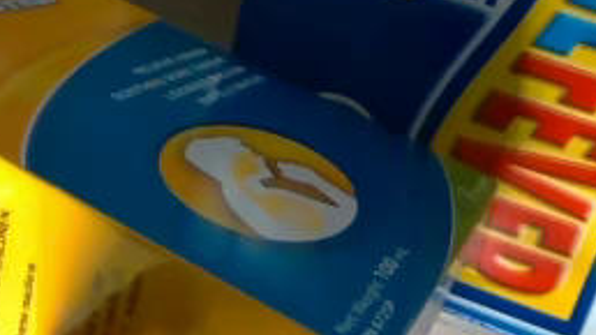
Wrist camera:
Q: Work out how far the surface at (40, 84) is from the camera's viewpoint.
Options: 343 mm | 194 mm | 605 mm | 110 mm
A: 110 mm
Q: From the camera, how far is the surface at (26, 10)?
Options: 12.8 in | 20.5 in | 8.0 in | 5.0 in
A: 5.0 in
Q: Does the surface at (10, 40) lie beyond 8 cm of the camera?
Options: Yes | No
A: Yes
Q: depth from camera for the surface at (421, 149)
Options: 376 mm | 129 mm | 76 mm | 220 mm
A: 129 mm
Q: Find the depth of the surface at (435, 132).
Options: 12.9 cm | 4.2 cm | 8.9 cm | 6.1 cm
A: 12.9 cm
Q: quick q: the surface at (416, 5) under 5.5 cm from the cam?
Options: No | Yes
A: No
